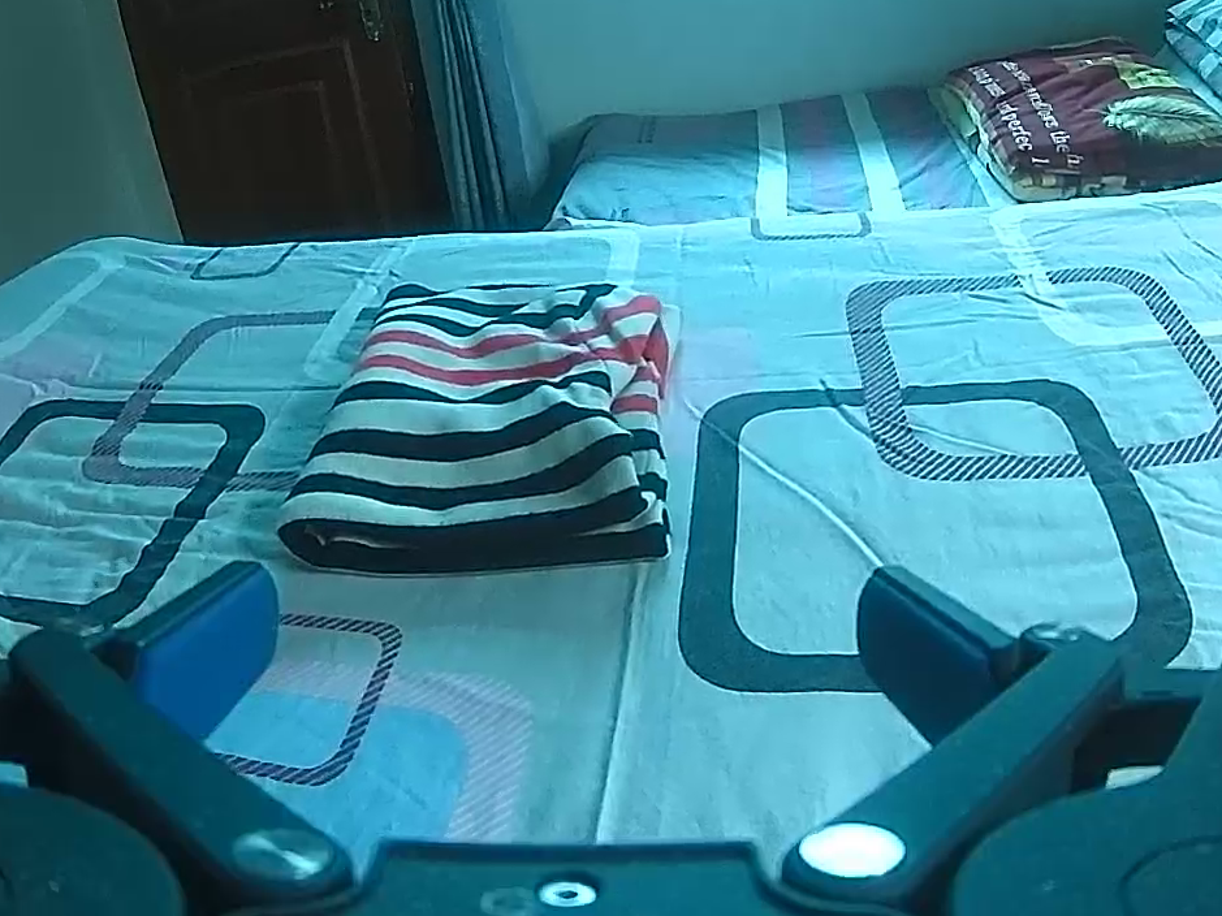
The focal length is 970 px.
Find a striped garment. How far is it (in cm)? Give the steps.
Position in the image: (497, 418)
Opposite edges: (323, 431), (657, 426)
Size in the image = √((657 - 323)² + (431 - 426)²) = 334 px
Physical size ≈ 19.7 cm
Depth = focal length × physical size / size in the image = 970 × 19.7 / 334 = 57.2 cm
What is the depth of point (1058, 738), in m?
0.073
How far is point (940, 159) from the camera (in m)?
1.732
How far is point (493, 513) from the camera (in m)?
0.514
